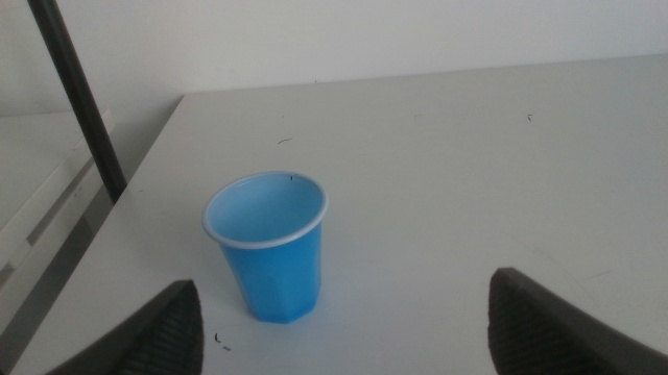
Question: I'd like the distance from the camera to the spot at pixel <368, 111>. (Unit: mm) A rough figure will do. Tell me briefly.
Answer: Around 562 millimeters.

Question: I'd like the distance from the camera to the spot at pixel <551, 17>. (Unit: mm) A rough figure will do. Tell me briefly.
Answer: Around 583 millimeters.

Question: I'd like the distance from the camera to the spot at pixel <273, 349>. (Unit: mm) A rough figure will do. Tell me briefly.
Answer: Around 289 millimeters.

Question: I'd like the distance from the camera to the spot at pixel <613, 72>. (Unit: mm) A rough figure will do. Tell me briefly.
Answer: Around 599 millimeters.

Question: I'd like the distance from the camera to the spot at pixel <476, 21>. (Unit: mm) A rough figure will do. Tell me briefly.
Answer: Around 590 millimeters.

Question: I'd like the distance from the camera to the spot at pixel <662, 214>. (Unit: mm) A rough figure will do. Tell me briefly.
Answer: Around 363 millimeters.

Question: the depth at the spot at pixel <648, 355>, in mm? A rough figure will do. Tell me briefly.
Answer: Roughly 76 millimeters from the viewpoint.

